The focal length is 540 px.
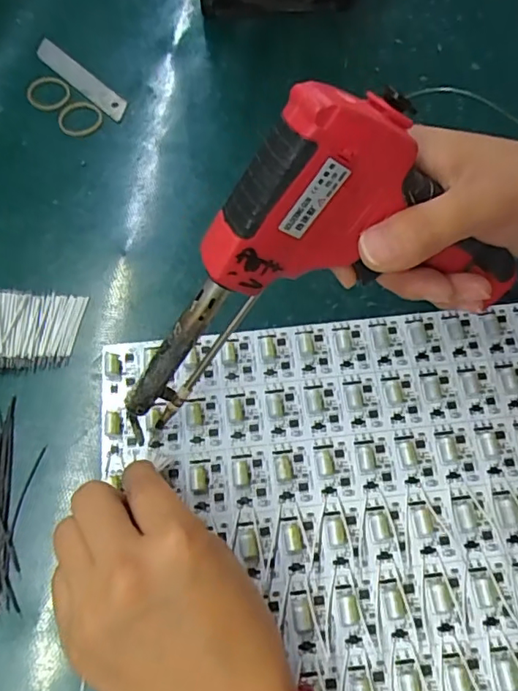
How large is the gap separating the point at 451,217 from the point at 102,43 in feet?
1.114

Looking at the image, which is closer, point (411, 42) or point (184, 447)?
point (184, 447)

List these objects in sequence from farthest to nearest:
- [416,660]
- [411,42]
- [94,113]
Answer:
[411,42] → [94,113] → [416,660]

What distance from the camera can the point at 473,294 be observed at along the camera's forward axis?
251 mm

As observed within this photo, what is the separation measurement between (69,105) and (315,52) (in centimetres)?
18.9

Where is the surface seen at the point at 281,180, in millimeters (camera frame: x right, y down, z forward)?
(8, -60, 196)

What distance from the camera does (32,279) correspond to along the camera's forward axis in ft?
1.095

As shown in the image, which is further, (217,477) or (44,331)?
(44,331)

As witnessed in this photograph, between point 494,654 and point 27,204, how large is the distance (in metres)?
0.372

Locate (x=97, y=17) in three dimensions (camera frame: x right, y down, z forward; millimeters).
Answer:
(-129, -262, 430)

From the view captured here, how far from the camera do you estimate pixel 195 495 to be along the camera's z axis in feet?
0.933

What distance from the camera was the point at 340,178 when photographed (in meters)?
0.201

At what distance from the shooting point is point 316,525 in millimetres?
280

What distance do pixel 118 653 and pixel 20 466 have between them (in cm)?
13.1

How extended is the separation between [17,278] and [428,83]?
1.082 ft

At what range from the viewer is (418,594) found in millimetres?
267

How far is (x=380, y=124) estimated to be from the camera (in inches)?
7.57

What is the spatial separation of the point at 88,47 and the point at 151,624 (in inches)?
16.11

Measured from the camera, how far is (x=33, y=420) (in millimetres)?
302

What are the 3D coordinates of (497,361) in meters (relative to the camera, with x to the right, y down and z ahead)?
(0.141, 0.010, 0.318)

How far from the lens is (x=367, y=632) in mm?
259

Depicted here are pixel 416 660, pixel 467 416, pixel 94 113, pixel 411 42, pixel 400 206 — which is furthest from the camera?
pixel 411 42
